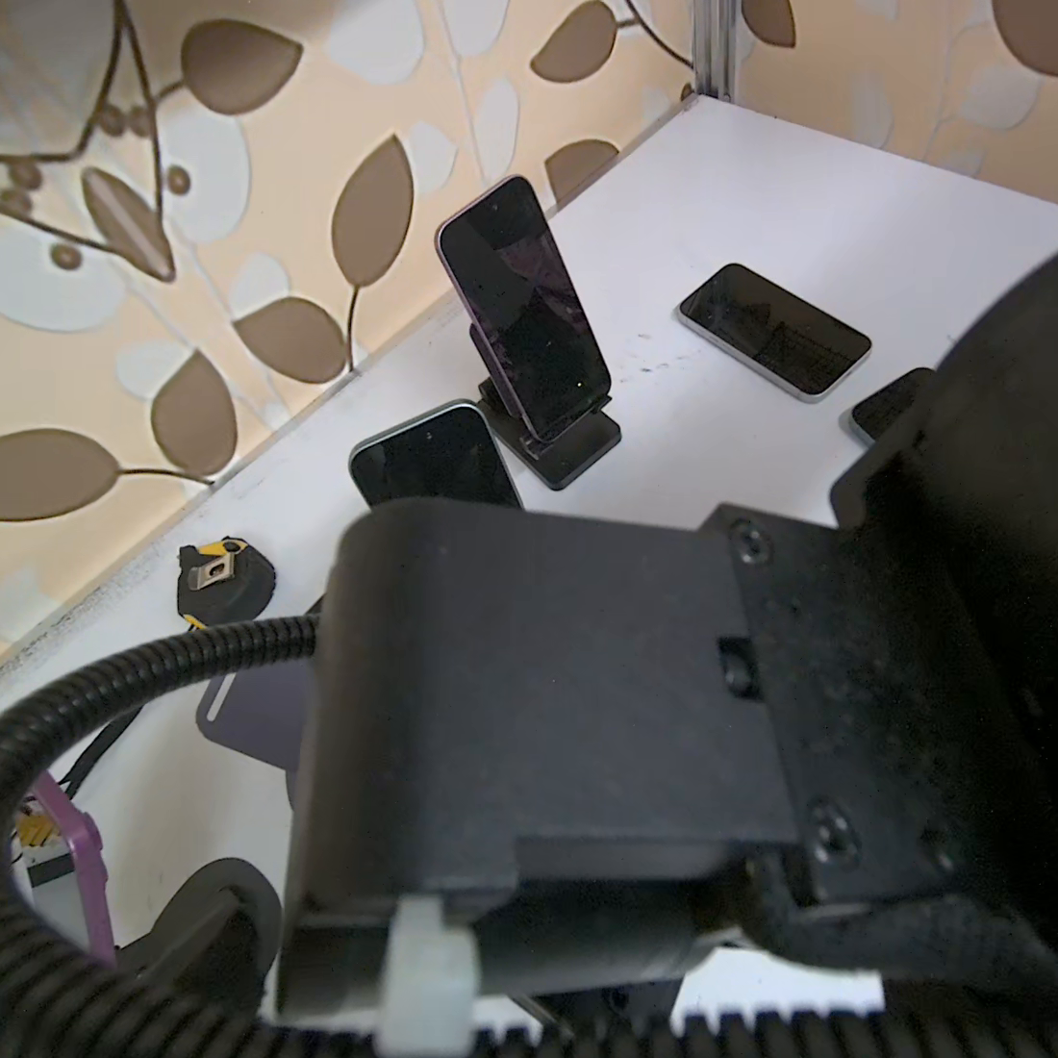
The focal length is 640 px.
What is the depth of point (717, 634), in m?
0.076
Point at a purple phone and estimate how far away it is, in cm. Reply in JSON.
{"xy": [496, 246], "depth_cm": 39.6}
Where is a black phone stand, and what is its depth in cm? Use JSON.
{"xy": [567, 454], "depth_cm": 48.7}
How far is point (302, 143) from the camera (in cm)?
49.5
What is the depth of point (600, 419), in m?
0.495
